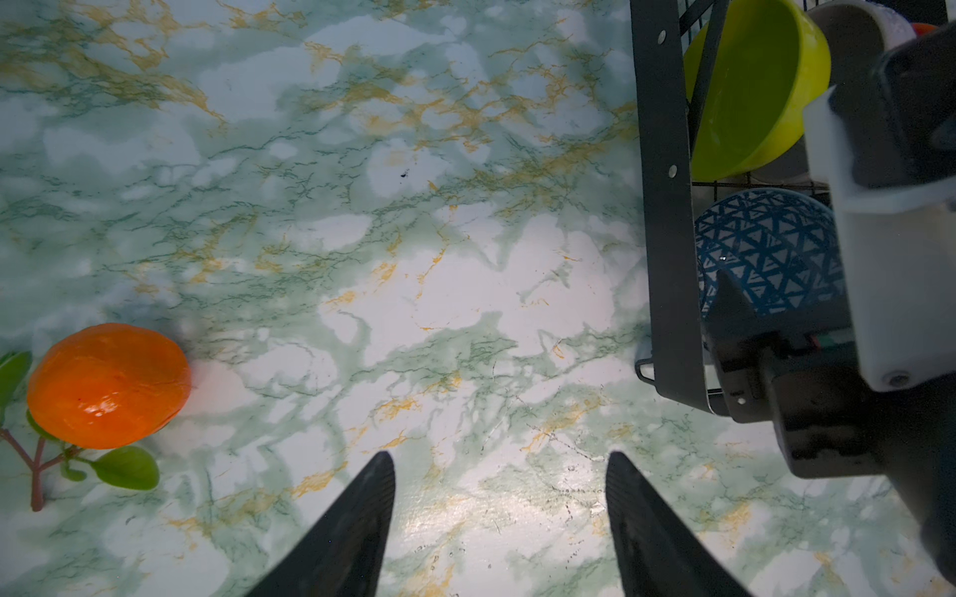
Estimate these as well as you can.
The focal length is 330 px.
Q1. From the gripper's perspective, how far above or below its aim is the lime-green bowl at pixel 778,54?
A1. 113 mm up.

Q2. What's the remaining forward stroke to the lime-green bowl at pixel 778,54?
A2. ~193 mm.

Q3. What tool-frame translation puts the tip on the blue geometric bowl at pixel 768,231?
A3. 191 mm to the right / 12 mm up / 159 mm forward.

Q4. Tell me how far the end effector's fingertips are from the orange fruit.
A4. ~209 mm.

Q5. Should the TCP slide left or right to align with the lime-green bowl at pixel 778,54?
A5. Right.

